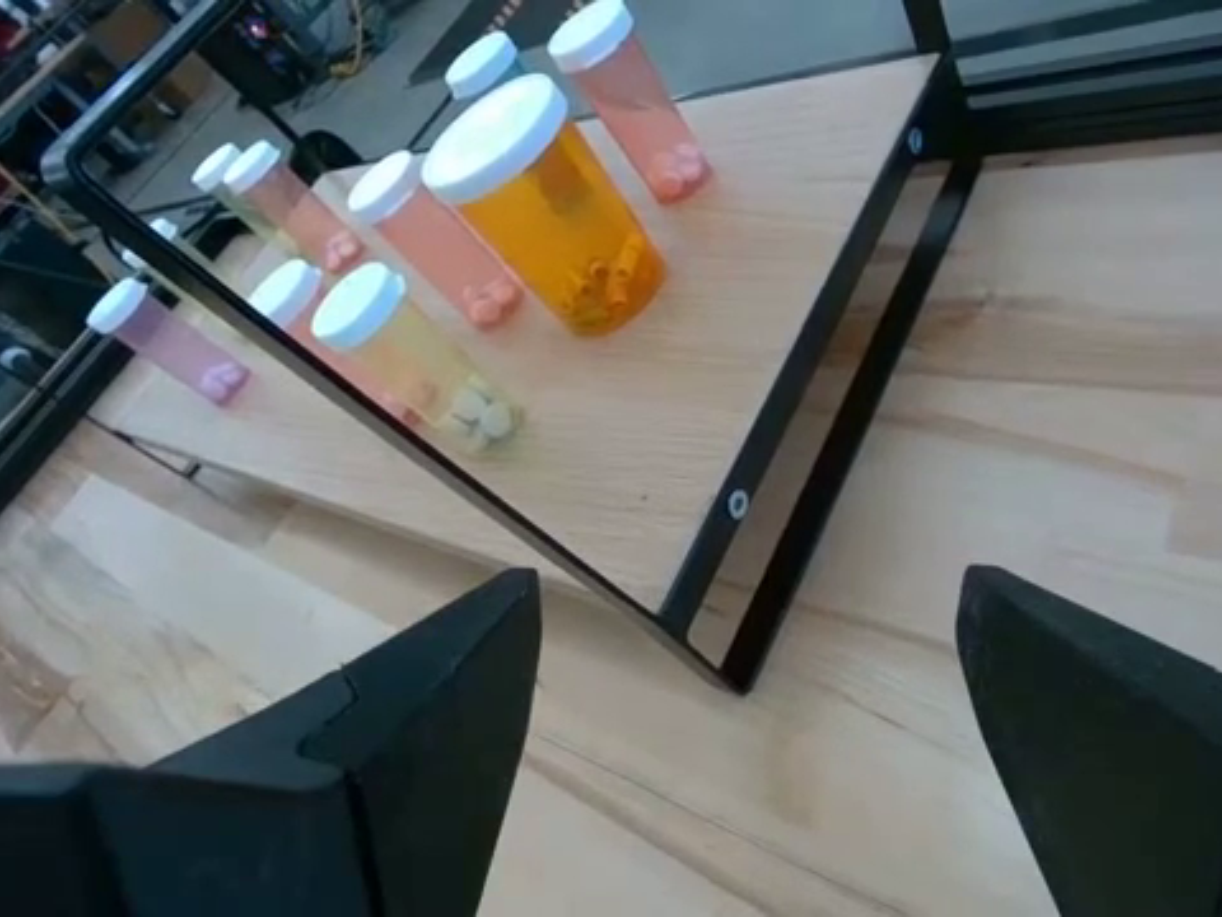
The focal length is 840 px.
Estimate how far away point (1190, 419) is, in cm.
19.9
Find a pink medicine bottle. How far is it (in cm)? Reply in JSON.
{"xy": [398, 207], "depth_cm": 23.6}
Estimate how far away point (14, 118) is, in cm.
174.7
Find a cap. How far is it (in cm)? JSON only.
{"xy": [500, 136], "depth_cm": 19.7}
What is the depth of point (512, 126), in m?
0.198
